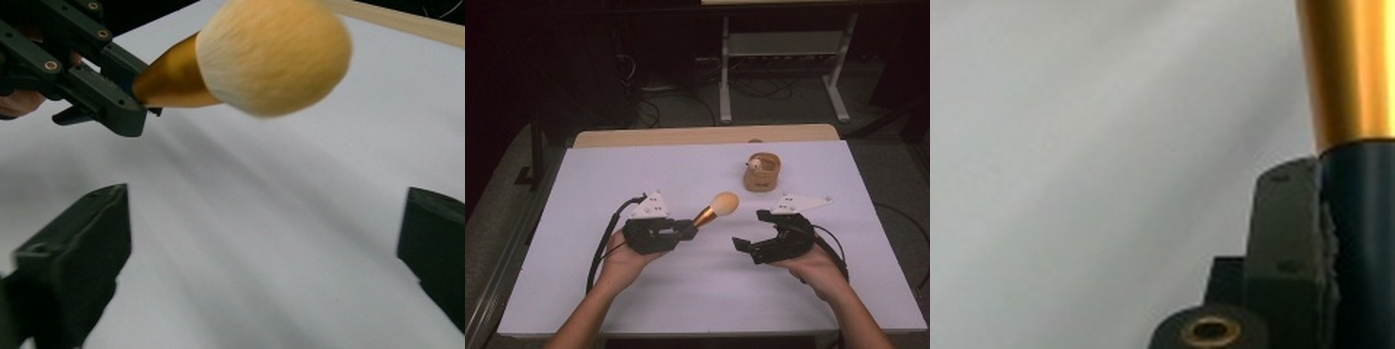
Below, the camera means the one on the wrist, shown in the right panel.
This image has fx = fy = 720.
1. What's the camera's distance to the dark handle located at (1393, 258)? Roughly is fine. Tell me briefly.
Looks like 8 centimetres.
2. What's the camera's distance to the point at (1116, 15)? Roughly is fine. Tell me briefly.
Looks like 30 centimetres.
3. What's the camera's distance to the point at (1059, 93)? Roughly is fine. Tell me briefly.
Looks like 27 centimetres.
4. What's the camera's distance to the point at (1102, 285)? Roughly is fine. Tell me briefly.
Looks like 22 centimetres.
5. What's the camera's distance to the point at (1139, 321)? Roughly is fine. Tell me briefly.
Looks like 21 centimetres.
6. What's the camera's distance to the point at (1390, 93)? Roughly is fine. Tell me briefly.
Looks like 8 centimetres.
